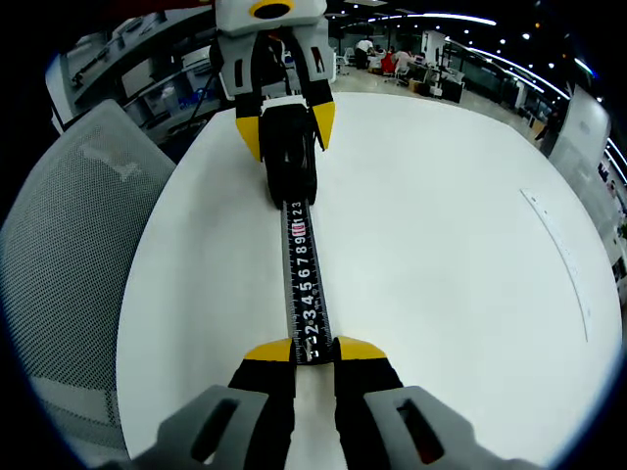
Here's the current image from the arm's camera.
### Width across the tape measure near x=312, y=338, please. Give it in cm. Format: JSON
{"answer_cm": 2.4}

